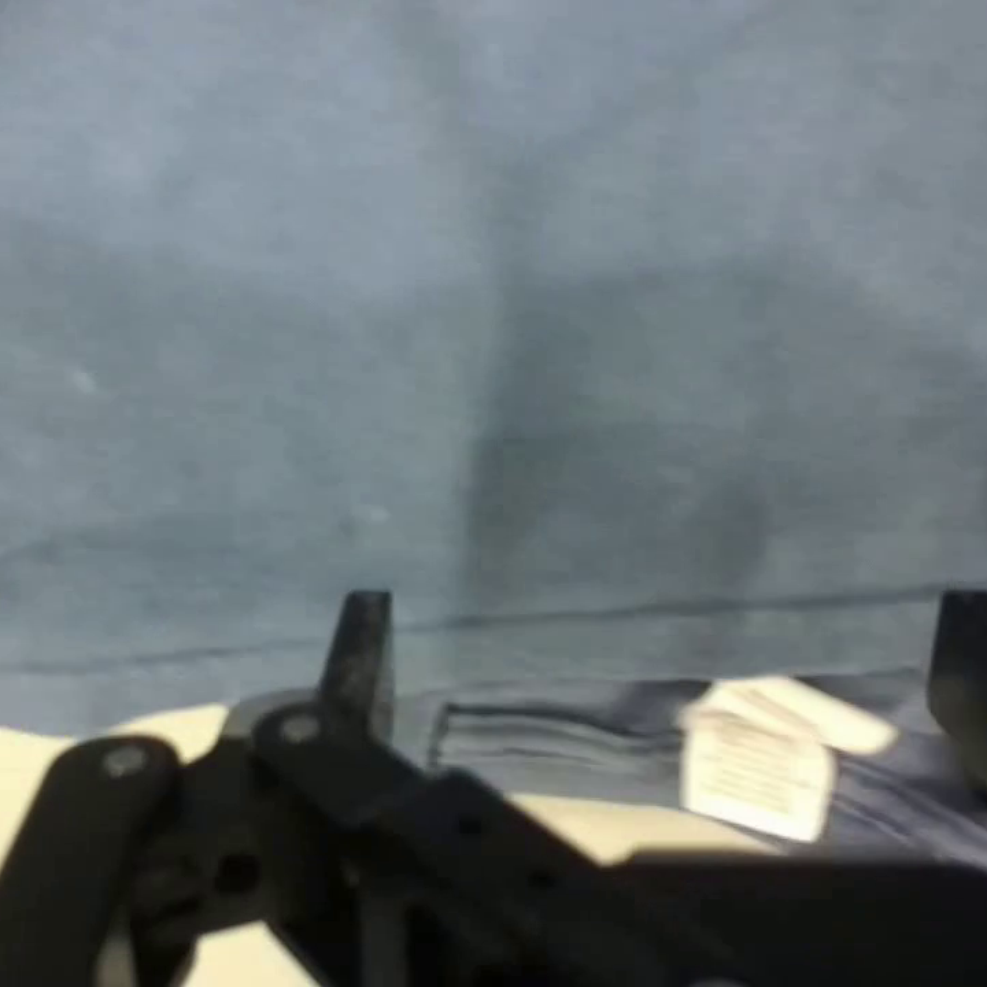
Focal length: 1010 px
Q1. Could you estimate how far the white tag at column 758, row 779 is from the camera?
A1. approx. 8.4 inches

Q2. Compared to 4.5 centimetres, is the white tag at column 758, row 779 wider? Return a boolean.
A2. false

